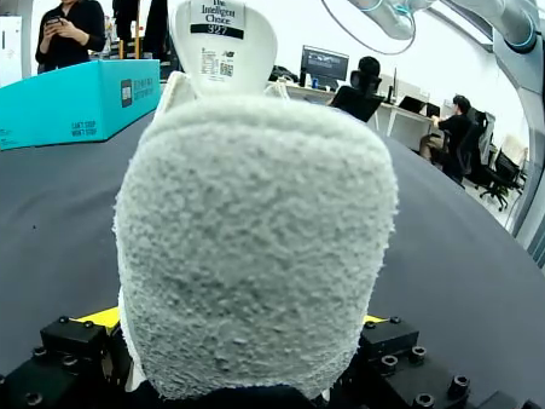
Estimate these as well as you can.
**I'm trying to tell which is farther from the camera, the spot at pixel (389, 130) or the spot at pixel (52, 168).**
spot at pixel (389, 130)

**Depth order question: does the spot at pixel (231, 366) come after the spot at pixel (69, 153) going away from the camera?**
No.

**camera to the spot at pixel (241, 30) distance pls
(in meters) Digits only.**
0.120

